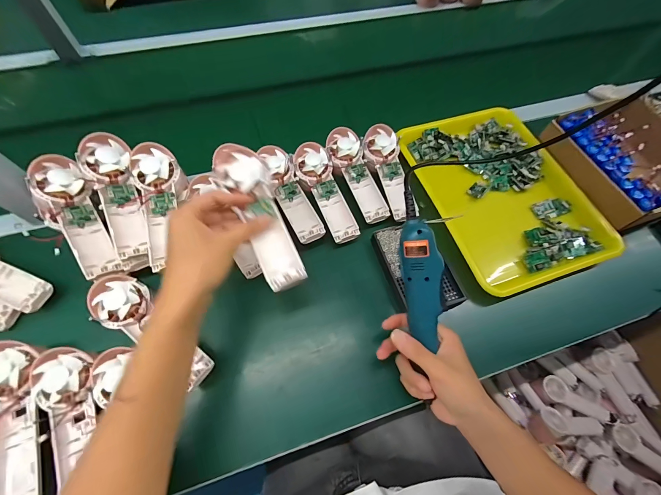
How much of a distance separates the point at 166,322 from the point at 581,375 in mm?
1022

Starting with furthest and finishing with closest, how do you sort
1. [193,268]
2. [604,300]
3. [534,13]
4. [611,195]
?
1. [534,13]
2. [604,300]
3. [611,195]
4. [193,268]

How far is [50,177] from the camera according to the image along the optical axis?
37.9cm

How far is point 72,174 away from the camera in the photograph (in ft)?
1.302

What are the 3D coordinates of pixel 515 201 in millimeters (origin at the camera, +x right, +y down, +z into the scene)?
(313, -78, 490)

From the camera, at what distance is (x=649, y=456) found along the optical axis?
71.7 centimetres

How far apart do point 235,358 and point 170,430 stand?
0.183 m

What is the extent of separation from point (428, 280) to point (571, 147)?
398 millimetres

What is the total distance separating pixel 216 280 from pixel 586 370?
100.0cm

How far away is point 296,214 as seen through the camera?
0.449 m

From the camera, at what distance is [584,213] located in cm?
47.8

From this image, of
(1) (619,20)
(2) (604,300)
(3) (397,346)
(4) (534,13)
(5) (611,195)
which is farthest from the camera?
(4) (534,13)

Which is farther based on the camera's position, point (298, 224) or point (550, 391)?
point (550, 391)

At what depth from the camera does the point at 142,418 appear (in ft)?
0.754

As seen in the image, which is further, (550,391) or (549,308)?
(550,391)

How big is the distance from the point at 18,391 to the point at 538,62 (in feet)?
3.590

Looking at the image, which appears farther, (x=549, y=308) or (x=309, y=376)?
(x=549, y=308)

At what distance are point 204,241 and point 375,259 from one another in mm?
251

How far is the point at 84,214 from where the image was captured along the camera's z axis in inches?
15.51

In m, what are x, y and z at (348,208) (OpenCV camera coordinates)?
(0.029, -0.061, 0.455)

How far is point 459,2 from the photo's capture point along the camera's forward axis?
777 mm

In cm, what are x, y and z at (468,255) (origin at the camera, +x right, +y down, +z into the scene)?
(20.3, 1.2, 42.6)

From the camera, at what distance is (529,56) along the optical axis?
69.7 centimetres
